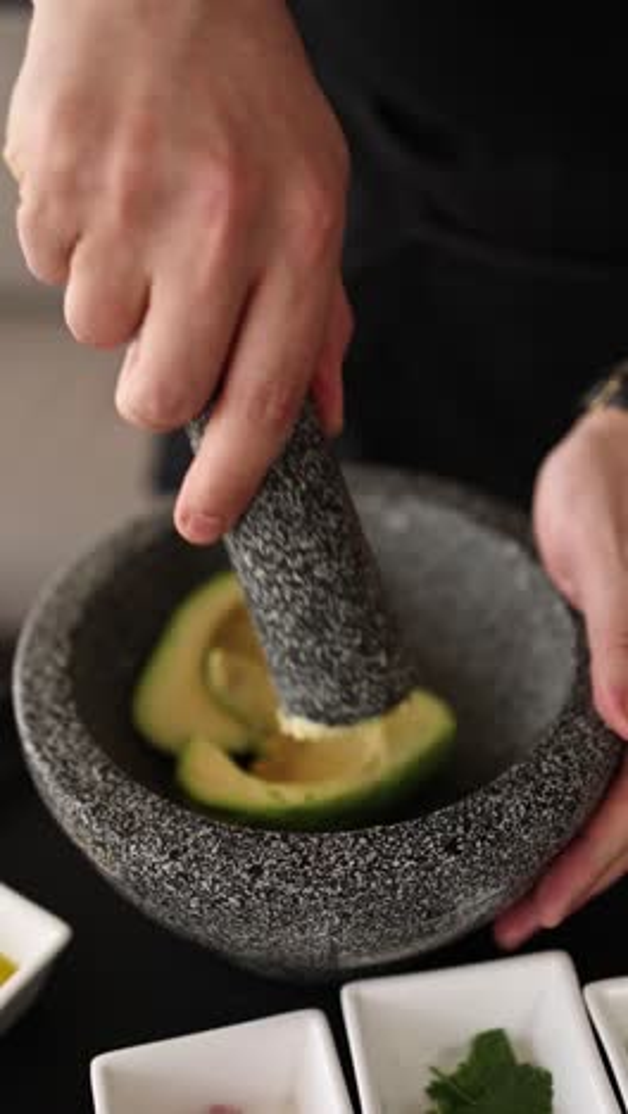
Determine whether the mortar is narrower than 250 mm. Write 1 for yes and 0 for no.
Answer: 1
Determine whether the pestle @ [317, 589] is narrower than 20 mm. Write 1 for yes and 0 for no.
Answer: 0
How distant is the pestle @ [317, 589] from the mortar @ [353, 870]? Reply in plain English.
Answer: The mortar @ [353, 870] and the pestle @ [317, 589] are 93 mm apart.
